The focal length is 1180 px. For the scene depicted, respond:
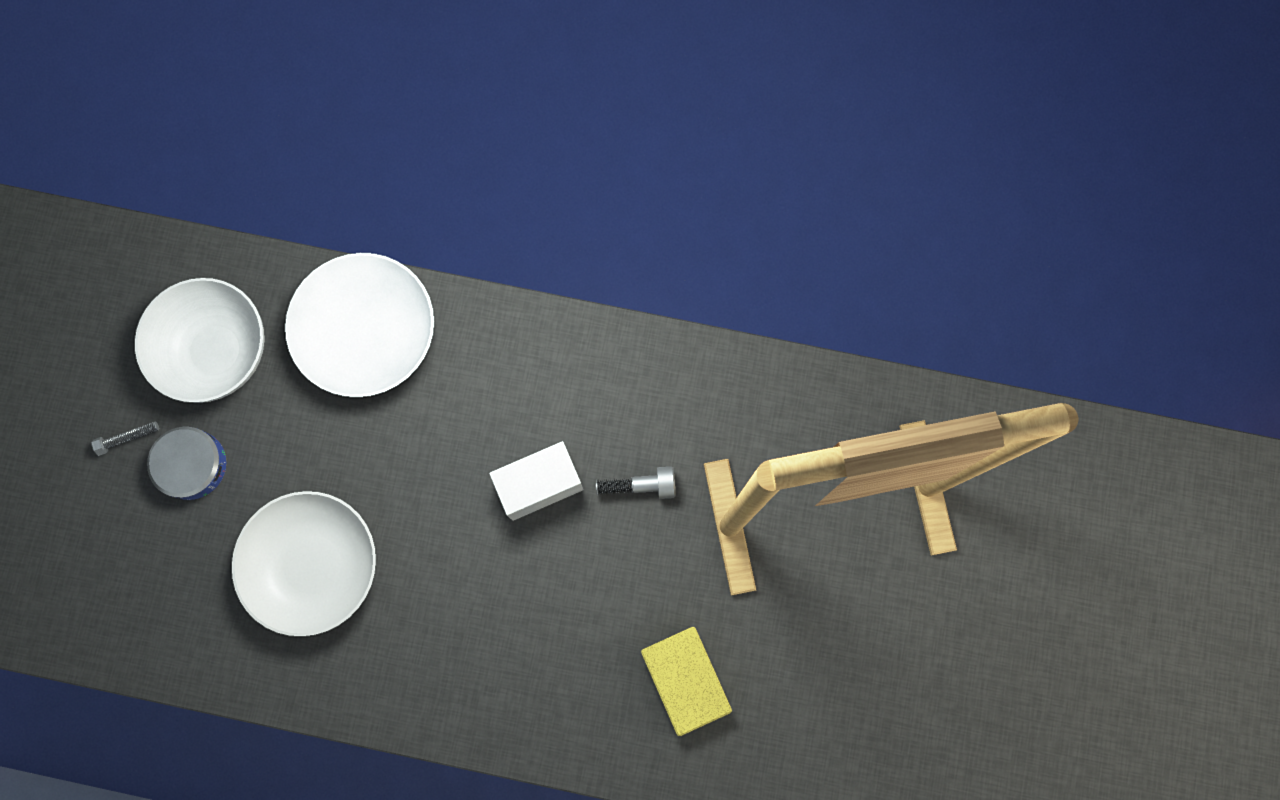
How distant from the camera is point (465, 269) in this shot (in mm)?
2207

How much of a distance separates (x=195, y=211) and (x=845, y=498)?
1.588 meters

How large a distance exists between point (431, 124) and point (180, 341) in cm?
94.1

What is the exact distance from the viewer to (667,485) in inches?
54.80

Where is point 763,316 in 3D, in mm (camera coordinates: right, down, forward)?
(229, -155, 2189)

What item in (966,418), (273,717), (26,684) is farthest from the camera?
(26,684)

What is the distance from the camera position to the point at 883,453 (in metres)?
0.945

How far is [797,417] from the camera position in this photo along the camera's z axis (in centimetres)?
144.5

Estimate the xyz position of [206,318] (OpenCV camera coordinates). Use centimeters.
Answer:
(-53.7, -10.1, 146.4)

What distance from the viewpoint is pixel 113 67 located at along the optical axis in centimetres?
228.6

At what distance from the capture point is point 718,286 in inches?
86.62

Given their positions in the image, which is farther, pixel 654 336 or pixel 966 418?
pixel 654 336

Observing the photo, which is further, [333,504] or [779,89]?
[779,89]

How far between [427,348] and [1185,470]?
0.927 m

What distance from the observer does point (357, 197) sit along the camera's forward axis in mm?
2234

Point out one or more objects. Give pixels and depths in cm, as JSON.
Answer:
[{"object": "can", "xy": [186, 463], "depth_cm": 140.0}]

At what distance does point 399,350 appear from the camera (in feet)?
4.779

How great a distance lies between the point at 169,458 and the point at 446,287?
38.7 centimetres
